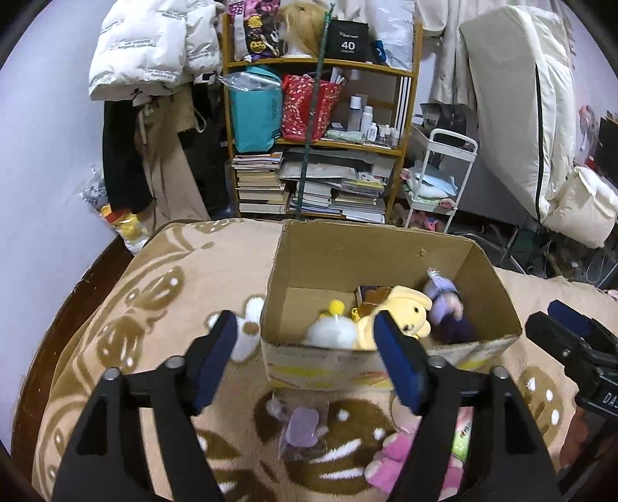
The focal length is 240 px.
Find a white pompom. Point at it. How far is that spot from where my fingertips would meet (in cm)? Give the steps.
Where the fingertips would meet: pixel (305, 314), depth ≈ 13.1 cm
White pompom: pixel (331, 334), depth ≈ 21.2 cm
Ahead = object depth - fingertip depth = 21.2 - 13.1 = 8.1 cm
Right of the fingertips ≈ 2.5 cm
Down from the fingertips ≈ 4.2 cm
Straight-line distance = sqrt(ahead^2 + right^2 + down^2) = sqrt(8.1^2 + 2.5^2 + 4.2^2) = 9.5 cm
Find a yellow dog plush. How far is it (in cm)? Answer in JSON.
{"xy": [406, 309], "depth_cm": 22.8}
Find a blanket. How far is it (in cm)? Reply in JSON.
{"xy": [135, 328], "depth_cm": 25.6}
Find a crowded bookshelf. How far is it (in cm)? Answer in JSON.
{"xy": [317, 146], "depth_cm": 87.9}
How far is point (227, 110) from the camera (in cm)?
73.5
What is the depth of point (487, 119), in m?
0.62
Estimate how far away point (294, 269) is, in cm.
29.7
